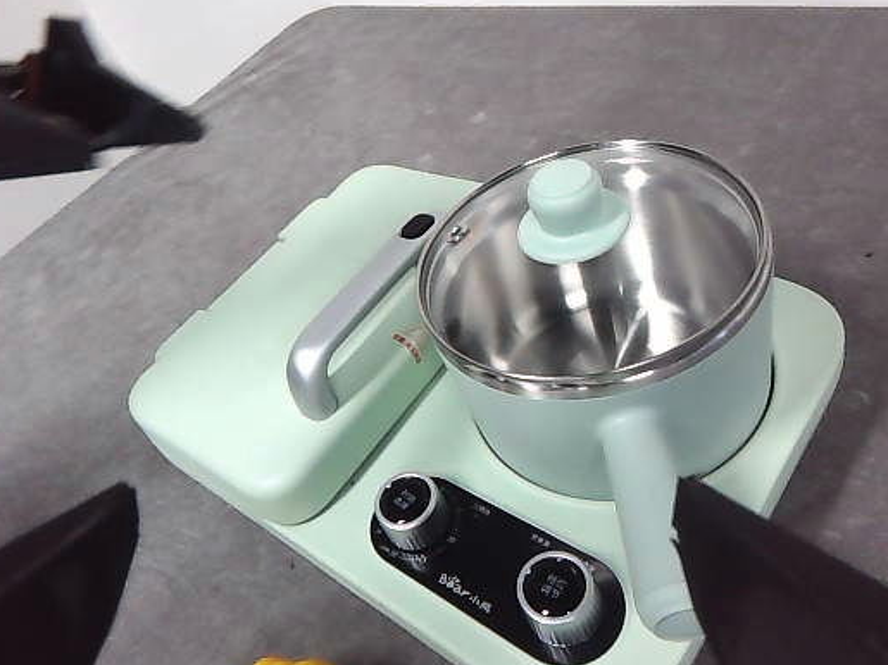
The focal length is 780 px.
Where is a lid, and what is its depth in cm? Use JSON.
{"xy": [600, 266], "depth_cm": 36.2}
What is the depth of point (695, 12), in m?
0.741
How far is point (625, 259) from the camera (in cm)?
36.3
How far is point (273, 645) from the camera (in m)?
0.433
